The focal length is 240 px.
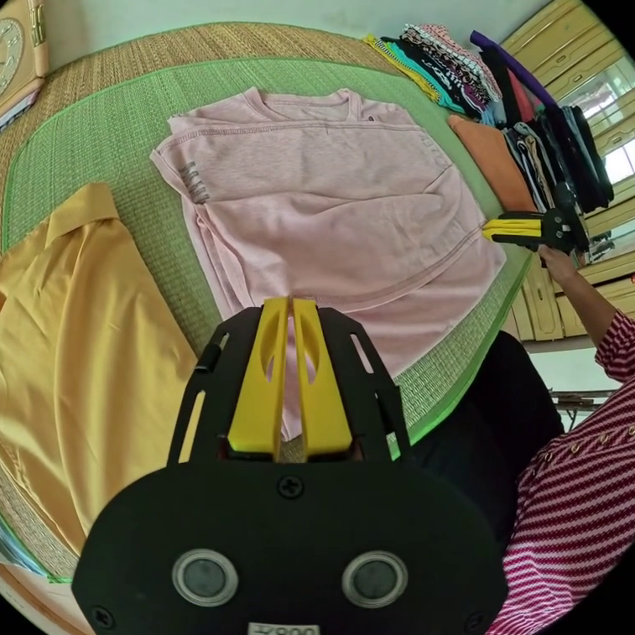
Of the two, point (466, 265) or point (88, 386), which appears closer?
point (88, 386)

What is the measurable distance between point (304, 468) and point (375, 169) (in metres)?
0.416

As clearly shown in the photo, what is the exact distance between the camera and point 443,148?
1.531 feet

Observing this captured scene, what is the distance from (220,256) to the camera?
9.09 inches

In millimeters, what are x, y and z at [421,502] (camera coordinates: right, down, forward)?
(27, 46, 45)

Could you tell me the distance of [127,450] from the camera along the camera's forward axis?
155 mm

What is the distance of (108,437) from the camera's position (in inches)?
5.72

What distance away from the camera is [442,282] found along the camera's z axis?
0.342 m

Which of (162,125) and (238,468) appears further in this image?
(162,125)

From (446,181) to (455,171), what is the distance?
76 millimetres

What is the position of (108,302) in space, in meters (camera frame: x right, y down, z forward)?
(-0.189, -0.013, 0.161)

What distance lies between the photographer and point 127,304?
17.1 centimetres

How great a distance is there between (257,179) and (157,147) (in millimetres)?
157

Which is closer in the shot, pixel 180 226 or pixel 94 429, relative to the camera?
pixel 94 429

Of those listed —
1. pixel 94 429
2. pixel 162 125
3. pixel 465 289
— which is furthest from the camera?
pixel 465 289

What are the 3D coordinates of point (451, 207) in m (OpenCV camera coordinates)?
(0.272, -0.213, 0.401)

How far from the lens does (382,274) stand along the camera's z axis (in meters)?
0.303

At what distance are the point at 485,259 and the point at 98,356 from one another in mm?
621

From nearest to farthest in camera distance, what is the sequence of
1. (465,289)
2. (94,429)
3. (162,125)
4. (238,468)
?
(238,468), (94,429), (162,125), (465,289)

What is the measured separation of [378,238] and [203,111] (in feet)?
1.081

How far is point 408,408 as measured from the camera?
0.905ft

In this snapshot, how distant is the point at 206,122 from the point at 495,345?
598 millimetres

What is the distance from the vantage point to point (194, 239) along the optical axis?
8.89 inches
